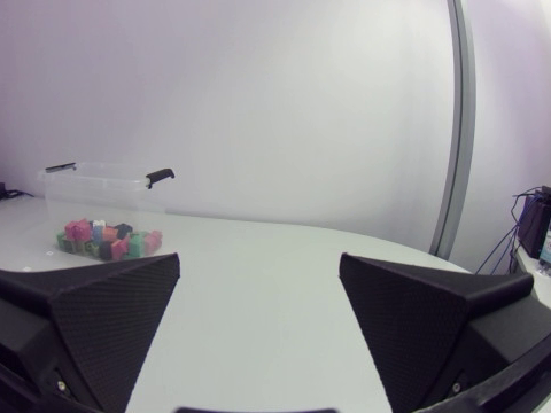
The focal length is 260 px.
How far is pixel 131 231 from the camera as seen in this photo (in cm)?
41.1

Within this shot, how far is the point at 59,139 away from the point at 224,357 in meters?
0.941

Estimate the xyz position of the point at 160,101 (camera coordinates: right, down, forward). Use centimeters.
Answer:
(-35.3, -32.2, 70.1)

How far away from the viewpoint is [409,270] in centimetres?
6.6

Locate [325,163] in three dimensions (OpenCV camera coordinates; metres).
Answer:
(0.156, -0.133, 0.794)

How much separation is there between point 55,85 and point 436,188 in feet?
4.876

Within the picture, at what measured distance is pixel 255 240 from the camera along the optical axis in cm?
66.4

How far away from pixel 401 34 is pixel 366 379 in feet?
3.171

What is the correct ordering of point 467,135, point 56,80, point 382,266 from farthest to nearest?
point 56,80, point 467,135, point 382,266

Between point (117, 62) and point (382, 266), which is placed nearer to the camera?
point (382, 266)

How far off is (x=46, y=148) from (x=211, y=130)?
68.5 centimetres

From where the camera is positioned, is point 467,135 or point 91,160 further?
point 91,160

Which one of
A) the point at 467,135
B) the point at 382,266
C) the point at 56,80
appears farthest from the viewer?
the point at 56,80

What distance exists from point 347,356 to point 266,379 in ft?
0.371

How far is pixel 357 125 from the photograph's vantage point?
767mm

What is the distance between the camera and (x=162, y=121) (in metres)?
0.719

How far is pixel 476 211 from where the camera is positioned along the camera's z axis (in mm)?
872

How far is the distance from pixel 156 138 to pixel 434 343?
833 millimetres

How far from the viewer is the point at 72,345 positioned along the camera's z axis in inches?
1.42

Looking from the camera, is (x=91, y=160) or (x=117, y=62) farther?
(x=91, y=160)

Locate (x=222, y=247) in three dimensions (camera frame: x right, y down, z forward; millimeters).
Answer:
(-124, 96, 600)

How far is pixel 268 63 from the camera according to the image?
69.6cm

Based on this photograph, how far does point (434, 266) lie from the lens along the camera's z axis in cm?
57.1
